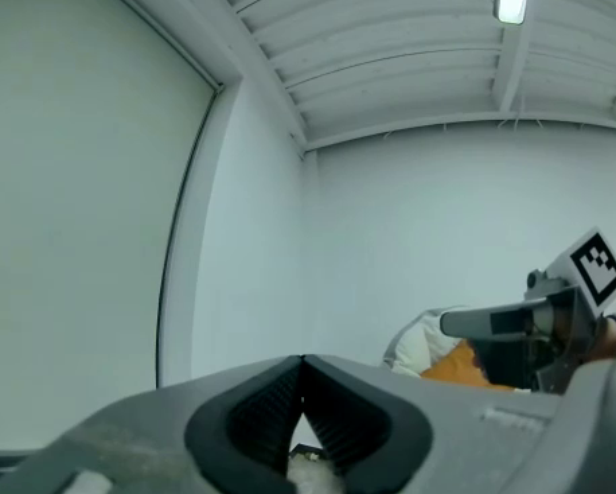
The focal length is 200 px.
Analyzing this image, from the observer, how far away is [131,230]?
0.620 metres

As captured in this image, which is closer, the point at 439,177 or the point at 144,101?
the point at 144,101

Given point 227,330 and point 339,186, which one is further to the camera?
point 339,186

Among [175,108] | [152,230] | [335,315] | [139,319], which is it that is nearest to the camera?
[139,319]

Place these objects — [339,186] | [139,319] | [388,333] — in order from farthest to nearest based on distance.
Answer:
[339,186], [388,333], [139,319]

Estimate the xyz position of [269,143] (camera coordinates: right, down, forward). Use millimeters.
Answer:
(-264, -739, 1332)

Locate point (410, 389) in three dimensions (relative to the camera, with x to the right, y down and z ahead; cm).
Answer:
(4.1, 5.6, 6.6)

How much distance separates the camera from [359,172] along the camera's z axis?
1721mm

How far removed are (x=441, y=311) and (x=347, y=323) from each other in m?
0.652

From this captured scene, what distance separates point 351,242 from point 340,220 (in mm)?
220

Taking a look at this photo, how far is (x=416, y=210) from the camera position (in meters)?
1.472

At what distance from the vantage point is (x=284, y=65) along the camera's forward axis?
1.272 metres

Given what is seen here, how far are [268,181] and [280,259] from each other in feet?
1.700

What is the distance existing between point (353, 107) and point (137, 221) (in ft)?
6.167

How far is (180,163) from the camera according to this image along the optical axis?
2.821 ft

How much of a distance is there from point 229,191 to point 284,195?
600 millimetres

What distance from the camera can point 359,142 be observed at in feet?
5.950

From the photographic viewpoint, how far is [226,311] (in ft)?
2.647

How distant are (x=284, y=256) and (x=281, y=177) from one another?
1.961ft

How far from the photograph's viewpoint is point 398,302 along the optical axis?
134.2 cm

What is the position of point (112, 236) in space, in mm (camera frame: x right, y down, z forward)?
(-703, -42, 547)

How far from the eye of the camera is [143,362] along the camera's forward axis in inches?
22.84

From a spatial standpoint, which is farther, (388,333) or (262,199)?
(388,333)
